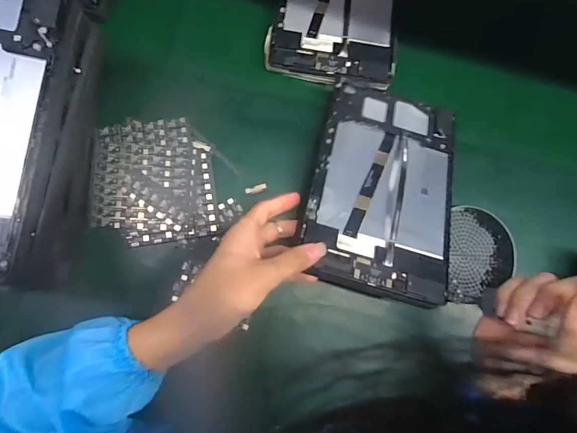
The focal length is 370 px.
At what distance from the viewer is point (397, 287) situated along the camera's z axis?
350 millimetres

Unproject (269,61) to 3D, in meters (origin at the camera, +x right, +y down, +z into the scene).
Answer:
(-0.023, -0.189, 0.454)

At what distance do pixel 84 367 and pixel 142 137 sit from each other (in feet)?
0.842

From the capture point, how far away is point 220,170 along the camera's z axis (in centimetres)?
43.6

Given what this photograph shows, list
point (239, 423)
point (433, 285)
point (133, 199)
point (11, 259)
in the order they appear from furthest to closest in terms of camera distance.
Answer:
1. point (239, 423)
2. point (133, 199)
3. point (433, 285)
4. point (11, 259)

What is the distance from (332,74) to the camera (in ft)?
1.483

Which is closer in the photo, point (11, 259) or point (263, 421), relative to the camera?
point (11, 259)

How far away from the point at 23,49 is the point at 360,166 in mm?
320

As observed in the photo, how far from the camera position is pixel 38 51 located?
303 millimetres

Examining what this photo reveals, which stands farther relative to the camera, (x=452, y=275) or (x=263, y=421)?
(x=263, y=421)

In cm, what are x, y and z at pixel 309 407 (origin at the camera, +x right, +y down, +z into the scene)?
(3.0, 27.1, 53.1)

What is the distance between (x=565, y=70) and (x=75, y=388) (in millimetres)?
1060

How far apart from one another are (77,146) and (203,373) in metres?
0.335

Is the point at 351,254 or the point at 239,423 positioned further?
the point at 239,423

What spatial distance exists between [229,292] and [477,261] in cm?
31.0

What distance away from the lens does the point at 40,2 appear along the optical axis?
12.07 inches

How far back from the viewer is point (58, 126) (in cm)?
32.6

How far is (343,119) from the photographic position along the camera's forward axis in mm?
424

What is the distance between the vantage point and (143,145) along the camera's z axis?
42.7cm

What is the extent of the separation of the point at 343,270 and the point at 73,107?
0.952 ft

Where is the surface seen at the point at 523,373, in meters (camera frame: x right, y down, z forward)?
(0.209, 0.139, 0.333)

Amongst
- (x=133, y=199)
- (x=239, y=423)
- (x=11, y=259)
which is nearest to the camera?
(x=11, y=259)

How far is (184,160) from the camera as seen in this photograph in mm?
427
